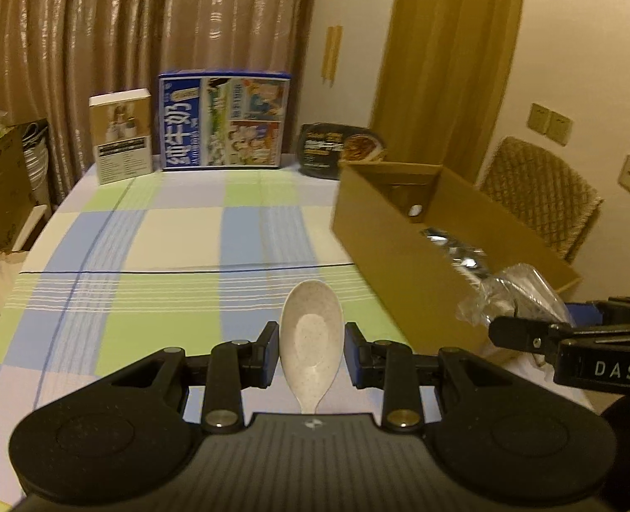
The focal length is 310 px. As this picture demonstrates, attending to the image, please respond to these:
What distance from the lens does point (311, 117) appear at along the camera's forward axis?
4.237ft

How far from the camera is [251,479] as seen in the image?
4.3cm

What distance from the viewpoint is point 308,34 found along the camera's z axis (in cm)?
123.5

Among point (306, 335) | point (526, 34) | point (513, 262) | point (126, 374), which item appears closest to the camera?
point (126, 374)

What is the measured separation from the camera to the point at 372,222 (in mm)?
404

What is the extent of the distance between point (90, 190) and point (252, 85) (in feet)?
1.349

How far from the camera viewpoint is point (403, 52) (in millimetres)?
695

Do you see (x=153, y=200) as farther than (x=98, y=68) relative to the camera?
No

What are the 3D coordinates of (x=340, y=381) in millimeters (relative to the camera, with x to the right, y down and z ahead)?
(26, 131, 308)

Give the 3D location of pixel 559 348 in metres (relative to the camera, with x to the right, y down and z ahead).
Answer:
(0.125, 0.047, 0.118)

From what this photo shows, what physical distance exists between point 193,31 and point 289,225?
1291mm

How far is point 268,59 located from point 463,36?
939mm

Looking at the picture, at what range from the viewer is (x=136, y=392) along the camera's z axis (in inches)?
2.46

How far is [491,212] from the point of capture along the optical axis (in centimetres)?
44.3

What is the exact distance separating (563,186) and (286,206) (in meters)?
0.759

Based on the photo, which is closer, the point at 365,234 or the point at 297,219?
the point at 365,234

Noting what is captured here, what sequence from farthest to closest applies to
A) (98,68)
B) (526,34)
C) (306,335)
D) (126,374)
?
(98,68)
(526,34)
(306,335)
(126,374)

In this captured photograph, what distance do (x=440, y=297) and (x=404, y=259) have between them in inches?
2.63

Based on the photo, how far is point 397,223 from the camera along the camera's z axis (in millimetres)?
348

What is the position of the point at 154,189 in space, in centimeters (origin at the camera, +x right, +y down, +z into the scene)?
(-32.9, -13.6, 56.8)

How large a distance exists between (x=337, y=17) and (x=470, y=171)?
77.2cm

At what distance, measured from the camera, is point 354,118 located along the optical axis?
2.963 ft

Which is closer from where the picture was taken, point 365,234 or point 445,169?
point 365,234
